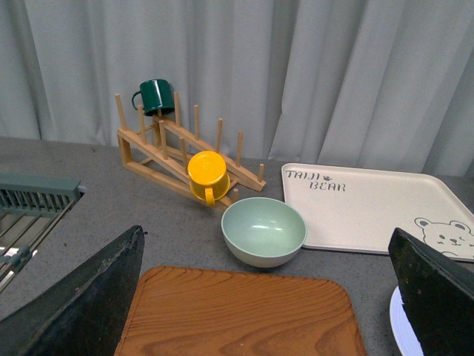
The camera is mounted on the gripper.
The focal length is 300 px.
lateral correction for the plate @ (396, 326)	Right.
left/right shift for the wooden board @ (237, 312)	Left by 0.009m.
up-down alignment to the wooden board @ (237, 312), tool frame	Down by 0.275m.
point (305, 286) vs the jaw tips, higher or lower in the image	Lower.
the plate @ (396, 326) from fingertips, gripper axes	Right by 0.190m, then down by 0.271m, then forward by 0.148m.
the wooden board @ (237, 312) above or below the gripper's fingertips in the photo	Below.
